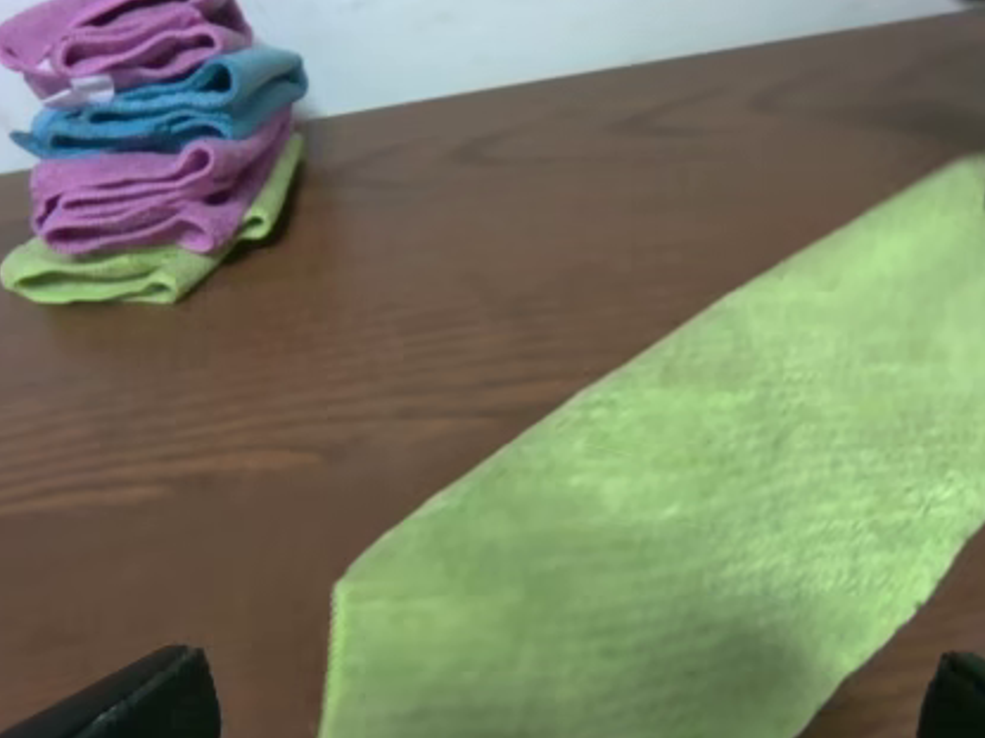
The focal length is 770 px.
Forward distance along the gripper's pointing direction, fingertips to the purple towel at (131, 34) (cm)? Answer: 36.4
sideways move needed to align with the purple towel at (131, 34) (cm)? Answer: left 21.9
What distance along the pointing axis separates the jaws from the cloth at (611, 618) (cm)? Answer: 11.7
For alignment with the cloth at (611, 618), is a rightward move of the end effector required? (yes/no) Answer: Yes
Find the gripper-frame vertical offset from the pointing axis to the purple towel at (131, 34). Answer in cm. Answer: up 7.6
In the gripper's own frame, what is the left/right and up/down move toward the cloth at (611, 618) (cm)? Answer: right 1.6, then down 8.9
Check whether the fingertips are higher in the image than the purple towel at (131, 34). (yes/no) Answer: No
